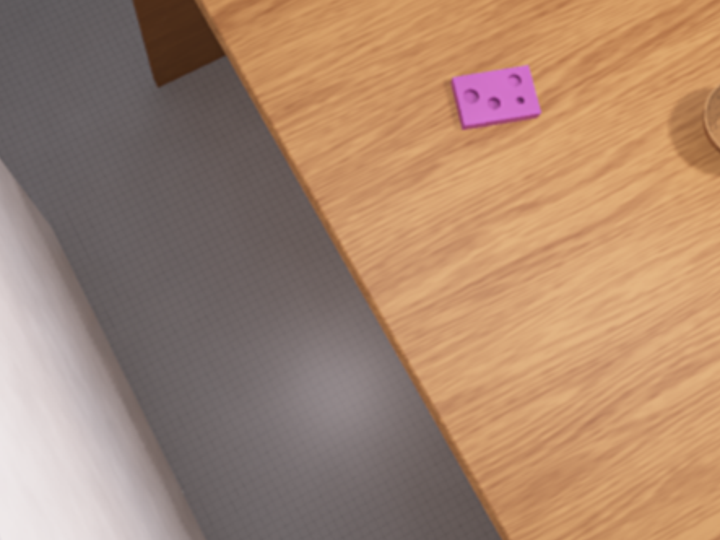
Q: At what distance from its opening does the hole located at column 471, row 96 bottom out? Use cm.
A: 0.7 cm
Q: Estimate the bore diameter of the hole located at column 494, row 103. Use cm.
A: 1.4 cm
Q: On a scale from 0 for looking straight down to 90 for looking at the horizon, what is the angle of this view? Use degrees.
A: 16 deg
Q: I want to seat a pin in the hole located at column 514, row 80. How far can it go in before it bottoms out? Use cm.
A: 0.7 cm
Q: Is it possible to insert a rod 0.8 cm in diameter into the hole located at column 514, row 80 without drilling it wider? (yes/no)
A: yes
